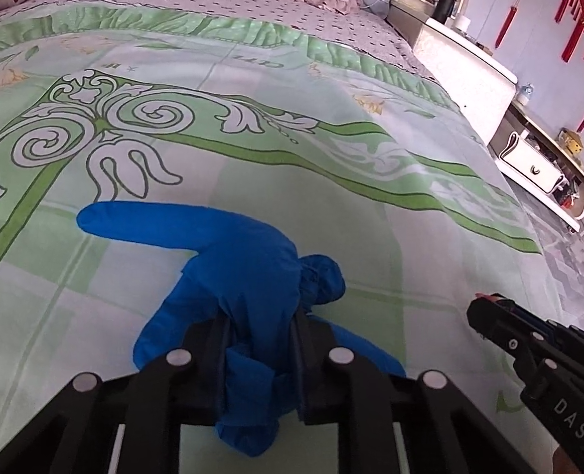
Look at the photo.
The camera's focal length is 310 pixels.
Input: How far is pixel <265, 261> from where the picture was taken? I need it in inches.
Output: 4.3 in
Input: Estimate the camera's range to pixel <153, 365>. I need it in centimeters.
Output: 6.9 cm
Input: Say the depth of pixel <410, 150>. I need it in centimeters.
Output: 28.5 cm
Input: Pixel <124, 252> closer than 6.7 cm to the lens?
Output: Nope
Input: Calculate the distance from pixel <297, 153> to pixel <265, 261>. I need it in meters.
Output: 0.142 m
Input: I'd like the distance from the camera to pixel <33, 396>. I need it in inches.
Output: 3.2 in
